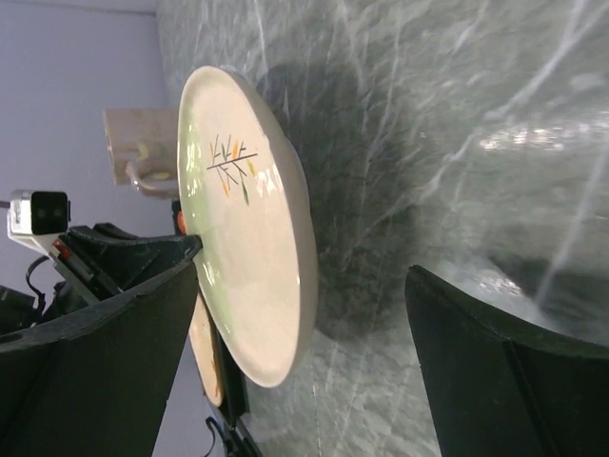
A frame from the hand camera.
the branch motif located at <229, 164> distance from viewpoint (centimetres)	25
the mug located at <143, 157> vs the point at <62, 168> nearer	mug located at <143, 157>
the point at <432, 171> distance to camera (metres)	0.17
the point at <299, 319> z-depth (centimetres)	16
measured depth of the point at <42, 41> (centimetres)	64
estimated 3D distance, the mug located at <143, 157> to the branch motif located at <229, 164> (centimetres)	20
